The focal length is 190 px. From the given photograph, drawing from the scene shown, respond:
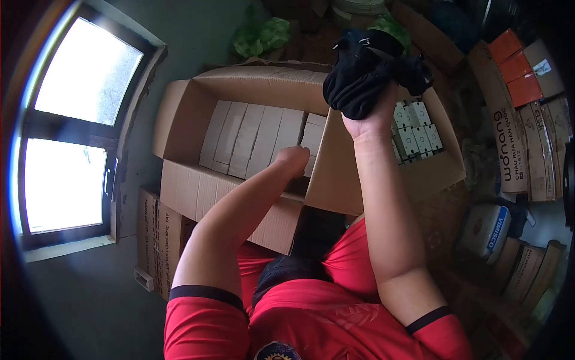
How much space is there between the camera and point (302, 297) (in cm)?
32.6

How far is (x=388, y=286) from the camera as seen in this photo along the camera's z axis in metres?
0.253

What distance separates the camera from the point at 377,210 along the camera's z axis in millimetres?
259

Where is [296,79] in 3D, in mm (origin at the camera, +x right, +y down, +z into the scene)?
(-1, -274, 424)

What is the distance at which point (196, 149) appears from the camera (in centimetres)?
63.8

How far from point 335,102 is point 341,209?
0.242 meters

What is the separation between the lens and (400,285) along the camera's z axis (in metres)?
0.236

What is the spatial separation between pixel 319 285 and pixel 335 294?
0.044 meters

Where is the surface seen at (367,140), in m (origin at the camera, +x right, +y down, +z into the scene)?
(0.102, -0.065, 0.250)

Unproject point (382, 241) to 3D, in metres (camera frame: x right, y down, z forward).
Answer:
(0.135, 0.089, 0.262)

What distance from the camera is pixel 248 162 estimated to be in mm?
634

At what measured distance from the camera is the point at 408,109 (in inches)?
25.09

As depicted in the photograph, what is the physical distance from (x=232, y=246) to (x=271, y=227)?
6.82 inches

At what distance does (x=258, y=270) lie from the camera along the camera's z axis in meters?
0.522

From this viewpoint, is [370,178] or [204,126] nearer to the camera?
[370,178]

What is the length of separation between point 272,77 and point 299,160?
0.778 ft

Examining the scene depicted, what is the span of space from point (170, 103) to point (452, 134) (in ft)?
3.388

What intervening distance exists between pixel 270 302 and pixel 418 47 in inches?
66.98

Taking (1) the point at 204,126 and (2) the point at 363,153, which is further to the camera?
(1) the point at 204,126

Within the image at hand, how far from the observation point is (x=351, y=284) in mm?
363
